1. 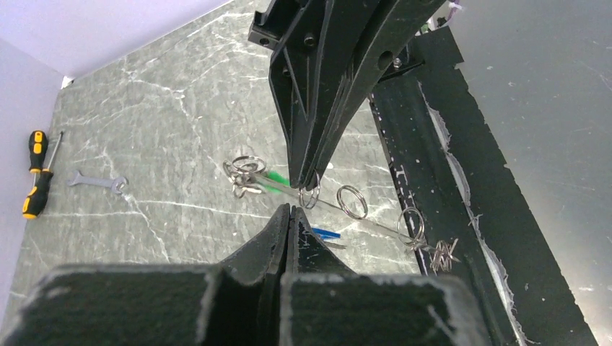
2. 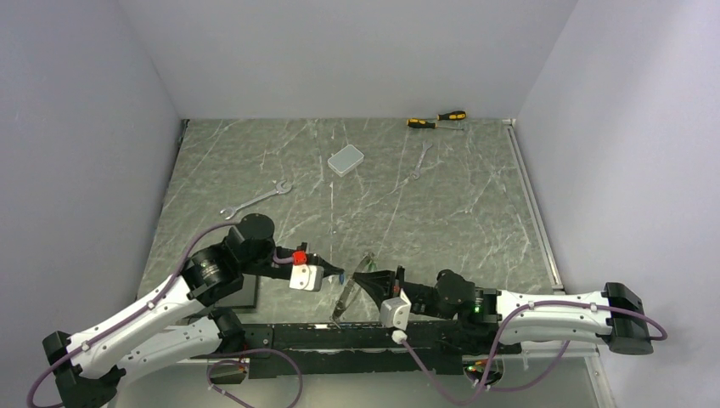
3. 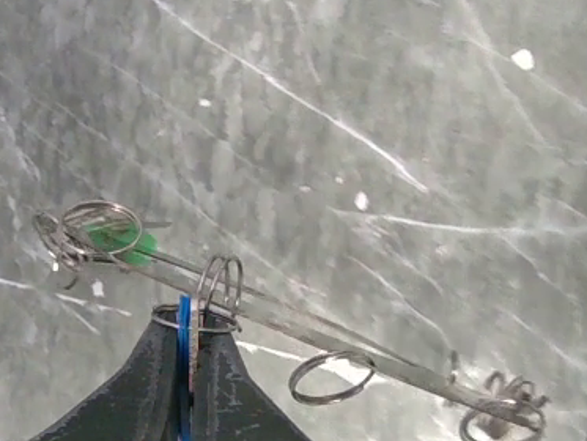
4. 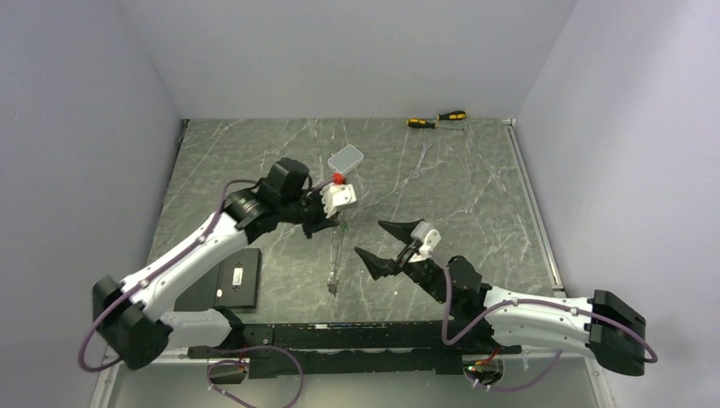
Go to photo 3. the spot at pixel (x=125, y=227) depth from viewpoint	34.8 centimetres
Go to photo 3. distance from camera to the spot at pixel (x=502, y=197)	34.8 centimetres
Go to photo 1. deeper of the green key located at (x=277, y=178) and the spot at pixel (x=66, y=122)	the spot at pixel (x=66, y=122)
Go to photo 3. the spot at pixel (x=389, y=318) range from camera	34.4 centimetres
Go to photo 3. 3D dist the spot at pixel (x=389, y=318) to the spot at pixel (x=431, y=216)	5.5 centimetres
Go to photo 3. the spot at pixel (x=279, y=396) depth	34.1 centimetres
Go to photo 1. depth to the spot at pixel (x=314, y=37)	16.9 centimetres
